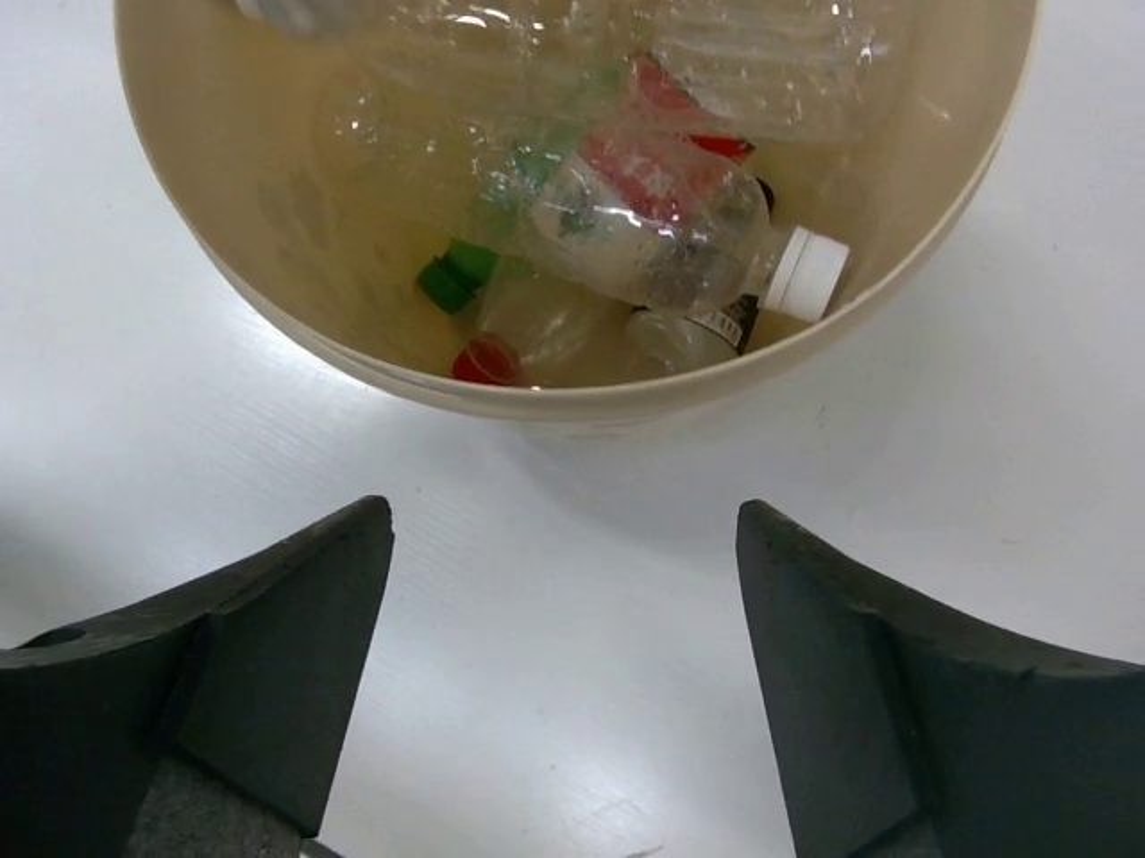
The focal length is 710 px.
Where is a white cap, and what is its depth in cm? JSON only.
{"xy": [813, 260], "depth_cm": 23.9}
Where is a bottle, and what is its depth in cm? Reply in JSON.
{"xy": [777, 70], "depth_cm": 27.0}
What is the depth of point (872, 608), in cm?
8.7
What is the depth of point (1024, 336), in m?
0.395
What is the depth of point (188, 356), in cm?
42.5
